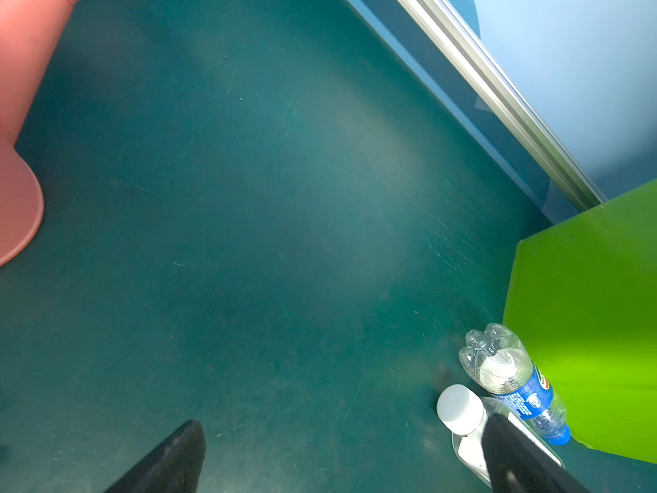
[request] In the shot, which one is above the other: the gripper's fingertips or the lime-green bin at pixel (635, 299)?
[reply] the lime-green bin at pixel (635, 299)
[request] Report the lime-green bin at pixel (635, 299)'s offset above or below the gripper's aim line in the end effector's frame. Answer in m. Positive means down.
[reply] 0.052
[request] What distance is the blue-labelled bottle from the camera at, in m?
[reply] 0.271
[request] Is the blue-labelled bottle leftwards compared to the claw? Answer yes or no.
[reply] no
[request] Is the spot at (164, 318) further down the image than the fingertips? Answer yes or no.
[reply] no
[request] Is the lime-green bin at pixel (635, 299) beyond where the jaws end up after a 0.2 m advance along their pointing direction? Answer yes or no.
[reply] no
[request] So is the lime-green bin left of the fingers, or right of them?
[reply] right
